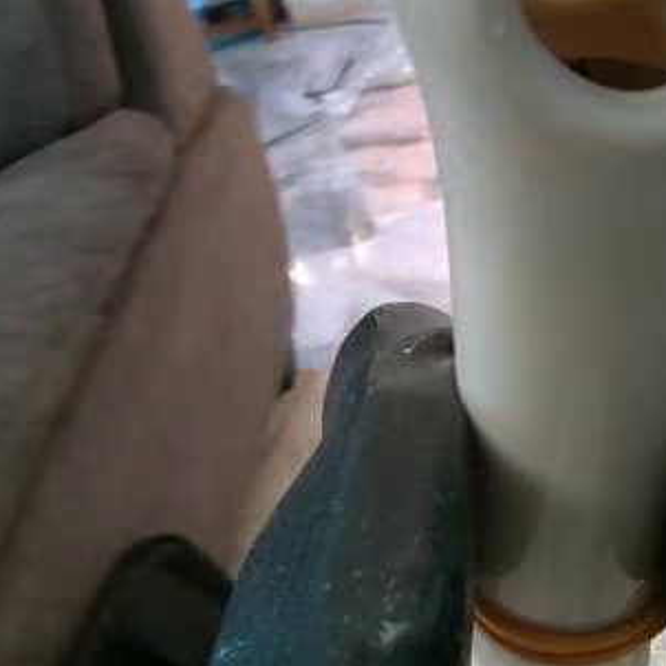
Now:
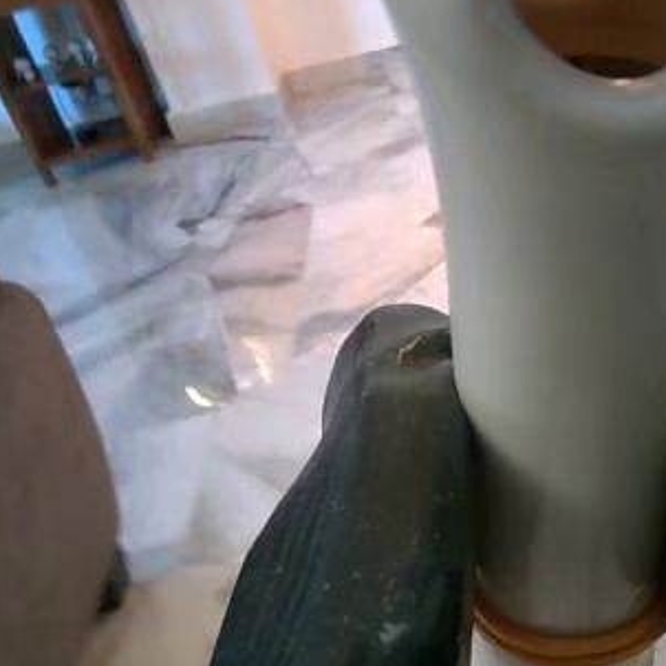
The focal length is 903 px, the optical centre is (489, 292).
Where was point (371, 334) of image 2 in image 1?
on the gripper
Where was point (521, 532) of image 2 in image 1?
on the gripper
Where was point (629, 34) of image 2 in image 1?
on the gripper
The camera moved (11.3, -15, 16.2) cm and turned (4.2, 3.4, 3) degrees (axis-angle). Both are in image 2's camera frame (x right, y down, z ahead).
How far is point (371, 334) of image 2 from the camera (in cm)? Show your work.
Same point in image 1: it moves with the camera, so can't triangulate
Estimated depth ≈ 11.3 cm
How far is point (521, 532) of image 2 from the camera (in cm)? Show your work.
Same point in image 1: it moves with the camera, so can't triangulate
Estimated depth ≈ 8.1 cm
